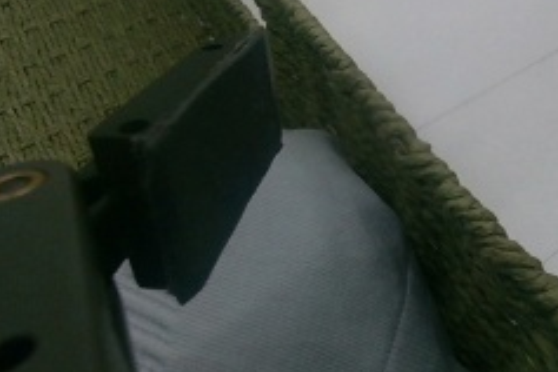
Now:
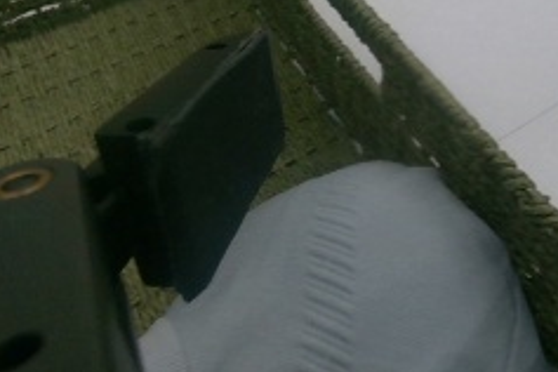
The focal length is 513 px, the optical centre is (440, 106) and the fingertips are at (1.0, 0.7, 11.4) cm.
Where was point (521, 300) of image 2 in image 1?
[415, 281]
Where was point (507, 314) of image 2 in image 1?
[391, 297]
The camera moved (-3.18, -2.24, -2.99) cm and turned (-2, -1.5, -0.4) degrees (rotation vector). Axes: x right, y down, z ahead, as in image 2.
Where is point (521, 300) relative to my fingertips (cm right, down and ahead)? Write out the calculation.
In image 1: (415, 281)
Lens distortion: small
With the camera's turn undone = (415, 281) rotated by (2, 1.5, 0.4) degrees = (428, 261)
Shift in x = 428 - 521 = -93 px
Pixels from centre = 428 - 440 = -12 px
Depth = (focal length * move right - pixels from centre * move ahead) / shift = (513 * (-3.18) - (-12) * (-2.99)) / (-93) = (-1631.34 - 35.88) / (-93) = -1667.22 / (-93) = 17.9 cm
Right of the camera = (x - centre x) * depth / focal length = (521 - 440) * 17.9 / 513 = 2.8 cm
Down from the camera = (y - centre y) * depth / focal length = (300 - 106) * 17.9 / 513 = 6.8 cm
From the fingertips = (right, down, depth) - fingertips = (2.8, 6.8, 17.9) - (1.0, 0.7, 11.4) = (1.8, 6.1, 6.5) cm
Between the fingers? no
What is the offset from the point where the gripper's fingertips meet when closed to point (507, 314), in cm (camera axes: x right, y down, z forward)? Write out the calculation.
In image 1: (391, 297)
Lens distortion: small
With the camera's turn undone = (391, 297) rotated by (2, 1.5, 0.4) degrees = (404, 276)
Shift in x = 404 - 507 = -103 px
Pixels from centre = 404 - 440 = -36 px
Depth = (focal length * move right - pixels from centre * move ahead) / shift = (513 * (-3.18) - (-36) * (-2.99)) / (-103) = (-1631.34 - 107.64) / (-103) = -1738.98 / (-103) = 16.9 cm
Right of the camera = (x - centre x) * depth / focal length = (507 - 440) * 16.9 / 513 = 2.2 cm
Down from the camera = (y - centre y) * depth / focal length = (314 - 106) * 16.9 / 513 = 6.9 cm
From the fingertips = (right, down, depth) - fingertips = (2.2, 6.9, 16.9) - (1.0, 0.7, 11.4) = (1.2, 6.2, 5.5) cm
Between the fingers? no
